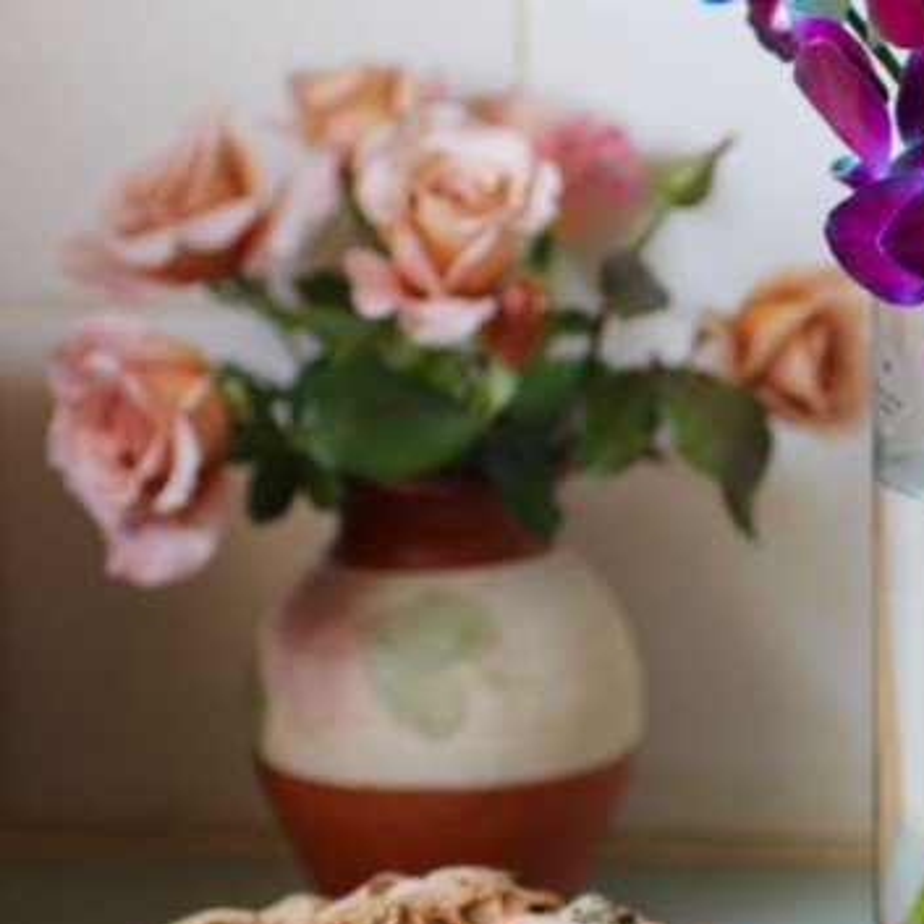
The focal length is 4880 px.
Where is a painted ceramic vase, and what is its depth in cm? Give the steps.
Location: (446, 694)
Edge pixels: (388, 485), (493, 862)
Size in pixels = √((493 - 388)² + (862 - 485)²) = 391 px
Actual size ≈ 12.1 cm
Depth = focal length × actual size / size in pixels = 4880 × 12.1 / 391 = 151.0 cm
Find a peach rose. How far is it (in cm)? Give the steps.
Location: (140, 446)
Edge pixels: (103, 315), (176, 579)
Size in pixels = √((176 - 103)² + (579 - 315)²) = 274 px
Actual size ≈ 8.4 cm
Depth = focal length × actual size / size in pixels = 4880 × 8.4 / 274 = 149.6 cm
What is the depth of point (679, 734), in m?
1.636
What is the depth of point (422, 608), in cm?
149.7
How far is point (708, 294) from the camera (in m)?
1.593
